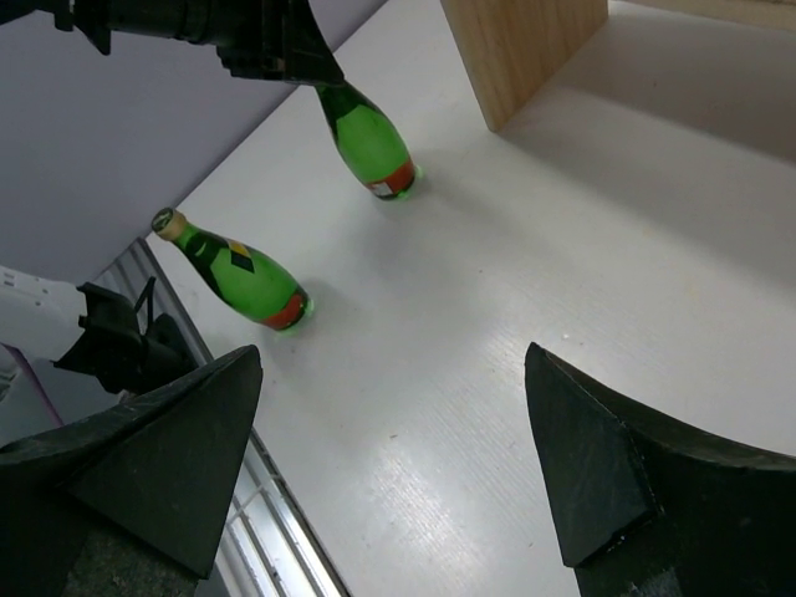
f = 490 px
Tip to tip, the green bottle at (246, 279) measures about 7.2 in.
Edge to edge, the green bottle at (246, 279) spans 2.1 in.
